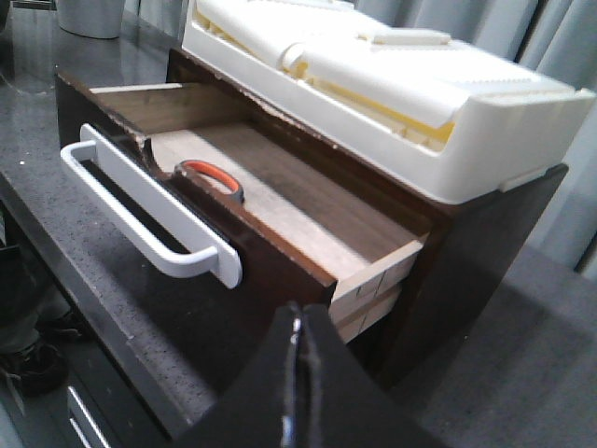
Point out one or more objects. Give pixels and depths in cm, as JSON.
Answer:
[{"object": "dark brown drawer", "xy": [270, 260], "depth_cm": 25.5}, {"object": "white foam tray", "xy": [400, 85], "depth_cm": 31.6}, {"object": "scissors", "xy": [213, 169], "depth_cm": 42.4}]

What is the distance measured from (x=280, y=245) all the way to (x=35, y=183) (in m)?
0.453

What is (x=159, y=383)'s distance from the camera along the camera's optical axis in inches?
15.00

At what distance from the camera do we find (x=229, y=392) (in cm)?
7.6

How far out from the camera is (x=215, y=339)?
43.1 centimetres

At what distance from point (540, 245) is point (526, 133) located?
49.9cm

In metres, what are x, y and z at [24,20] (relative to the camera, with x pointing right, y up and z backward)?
(-0.689, 0.482, -1.142)

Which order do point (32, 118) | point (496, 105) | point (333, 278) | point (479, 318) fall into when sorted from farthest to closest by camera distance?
point (32, 118)
point (479, 318)
point (496, 105)
point (333, 278)

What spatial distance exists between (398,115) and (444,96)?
3.3cm

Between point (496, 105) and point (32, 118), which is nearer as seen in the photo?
point (496, 105)

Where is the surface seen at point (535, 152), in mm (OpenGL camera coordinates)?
(187, 49, -367)

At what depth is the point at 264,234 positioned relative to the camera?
0.256 m

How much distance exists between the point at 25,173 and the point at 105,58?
558mm

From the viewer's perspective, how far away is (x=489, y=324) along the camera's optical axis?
558 millimetres

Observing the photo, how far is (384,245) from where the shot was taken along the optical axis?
40.2 centimetres

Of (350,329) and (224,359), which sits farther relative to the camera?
(224,359)

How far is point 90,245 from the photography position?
49.7 centimetres

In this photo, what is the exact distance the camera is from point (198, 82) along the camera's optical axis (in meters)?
0.491
